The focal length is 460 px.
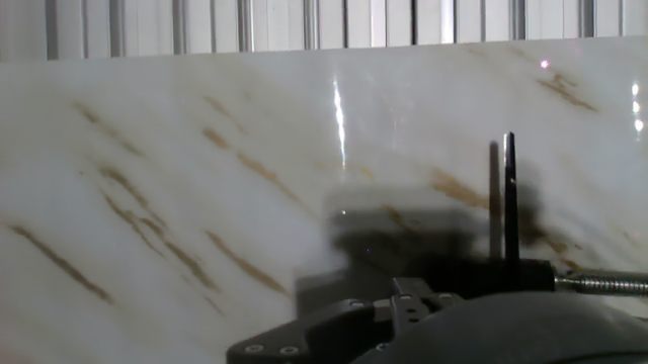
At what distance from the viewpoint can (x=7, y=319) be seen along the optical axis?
0.33 meters

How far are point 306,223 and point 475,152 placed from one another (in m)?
0.12

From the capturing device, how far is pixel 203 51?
0.32 metres

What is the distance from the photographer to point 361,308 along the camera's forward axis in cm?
13.0

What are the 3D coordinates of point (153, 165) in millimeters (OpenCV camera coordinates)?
(-123, -13, 318)

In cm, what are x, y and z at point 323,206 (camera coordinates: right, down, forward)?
(-0.5, 1.6, 31.5)

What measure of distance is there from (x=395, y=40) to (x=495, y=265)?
0.16 metres

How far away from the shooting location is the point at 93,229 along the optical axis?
322 mm

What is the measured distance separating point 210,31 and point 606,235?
11.89 inches

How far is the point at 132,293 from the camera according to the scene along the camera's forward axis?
1.058ft

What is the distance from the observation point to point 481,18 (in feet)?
1.01

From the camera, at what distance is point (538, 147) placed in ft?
1.01

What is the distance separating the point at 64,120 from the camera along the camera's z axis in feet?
1.05

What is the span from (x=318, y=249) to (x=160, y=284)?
0.11 metres

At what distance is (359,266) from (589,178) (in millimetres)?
165

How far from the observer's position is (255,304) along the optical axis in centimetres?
31.9

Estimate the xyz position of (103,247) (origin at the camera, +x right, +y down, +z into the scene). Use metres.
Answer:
(-0.159, 0.044, 0.322)

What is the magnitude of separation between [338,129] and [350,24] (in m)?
0.07
